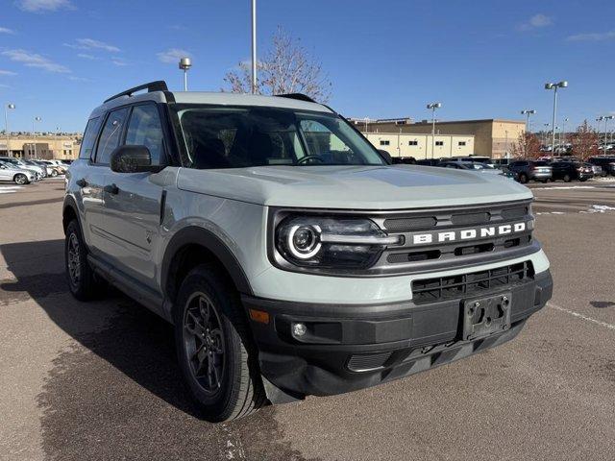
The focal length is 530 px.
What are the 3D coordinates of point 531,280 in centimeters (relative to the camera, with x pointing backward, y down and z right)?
(-309, 29, 130)

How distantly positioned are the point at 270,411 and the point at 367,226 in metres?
1.48

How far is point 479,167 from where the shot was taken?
98.5ft

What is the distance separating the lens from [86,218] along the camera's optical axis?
5227 mm

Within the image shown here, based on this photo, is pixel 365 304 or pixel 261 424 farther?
pixel 261 424

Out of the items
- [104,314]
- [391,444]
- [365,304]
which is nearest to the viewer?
[365,304]

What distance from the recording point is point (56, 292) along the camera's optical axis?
627cm

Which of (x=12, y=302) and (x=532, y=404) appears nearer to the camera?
(x=532, y=404)

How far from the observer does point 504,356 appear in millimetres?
4191

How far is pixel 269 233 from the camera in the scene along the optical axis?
260cm

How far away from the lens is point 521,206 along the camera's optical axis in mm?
3203

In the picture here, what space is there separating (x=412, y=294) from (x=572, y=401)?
1657 millimetres

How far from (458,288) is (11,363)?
3.43 m

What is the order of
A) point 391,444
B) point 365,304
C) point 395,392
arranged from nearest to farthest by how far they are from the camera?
point 365,304, point 391,444, point 395,392

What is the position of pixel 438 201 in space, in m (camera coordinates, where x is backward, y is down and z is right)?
(-2.72, -0.15, 0.67)

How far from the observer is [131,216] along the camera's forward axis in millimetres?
4004

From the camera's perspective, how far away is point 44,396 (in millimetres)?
3559

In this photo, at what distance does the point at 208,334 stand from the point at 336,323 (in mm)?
1007

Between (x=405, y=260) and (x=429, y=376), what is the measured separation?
1510 millimetres

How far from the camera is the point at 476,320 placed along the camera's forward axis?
9.03 feet

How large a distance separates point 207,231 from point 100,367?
1.78 m

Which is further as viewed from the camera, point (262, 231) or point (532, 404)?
point (532, 404)

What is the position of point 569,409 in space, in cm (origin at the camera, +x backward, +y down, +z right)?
(-332, 112, 163)
